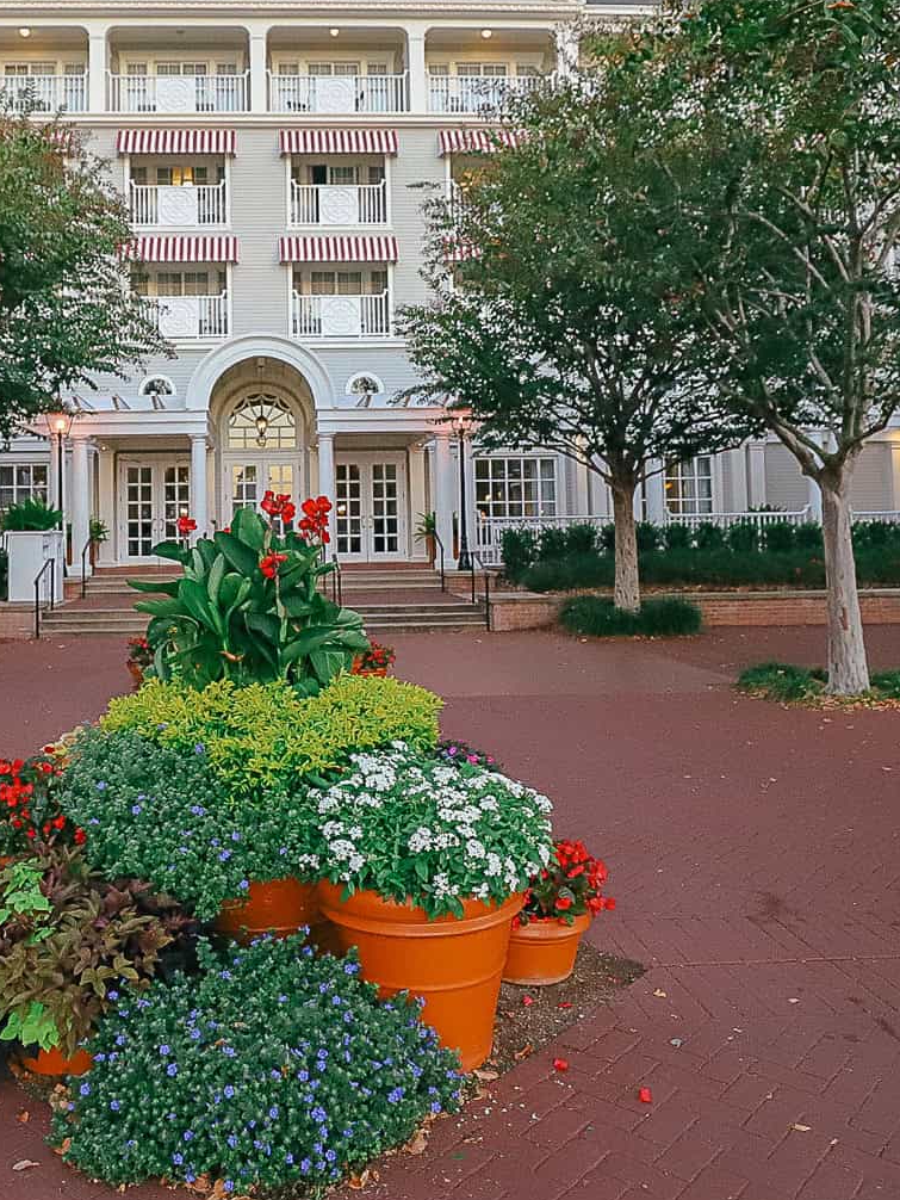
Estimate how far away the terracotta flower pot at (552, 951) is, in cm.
393.0
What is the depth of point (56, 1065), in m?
3.312
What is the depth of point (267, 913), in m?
3.645
